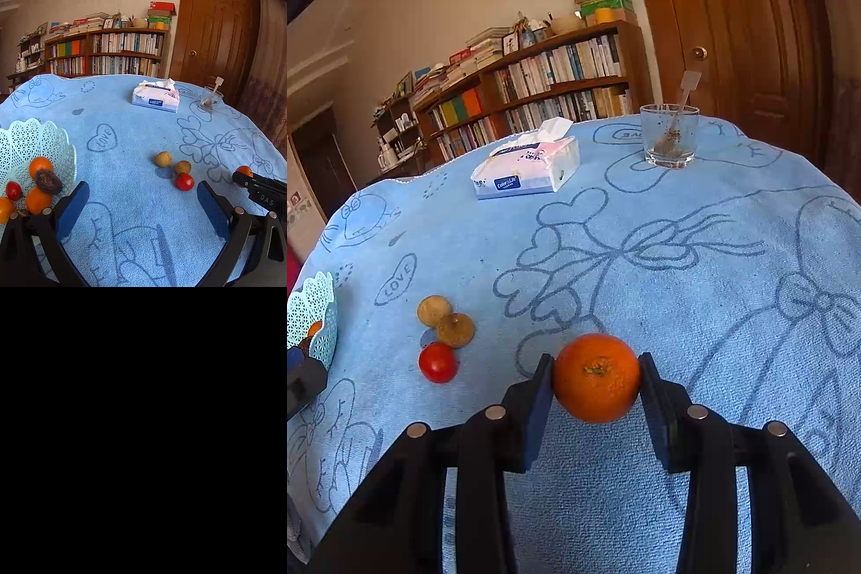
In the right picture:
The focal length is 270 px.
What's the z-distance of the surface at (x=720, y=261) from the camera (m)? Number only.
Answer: 0.178
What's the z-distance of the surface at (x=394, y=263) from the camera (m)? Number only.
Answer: 0.303
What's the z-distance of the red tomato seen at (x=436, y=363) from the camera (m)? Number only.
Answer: 0.157
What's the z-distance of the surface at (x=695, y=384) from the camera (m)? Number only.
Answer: 0.125
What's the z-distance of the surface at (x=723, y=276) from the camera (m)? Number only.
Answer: 0.168
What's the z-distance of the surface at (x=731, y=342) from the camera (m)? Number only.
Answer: 0.134
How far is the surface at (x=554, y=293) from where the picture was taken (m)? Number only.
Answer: 0.198
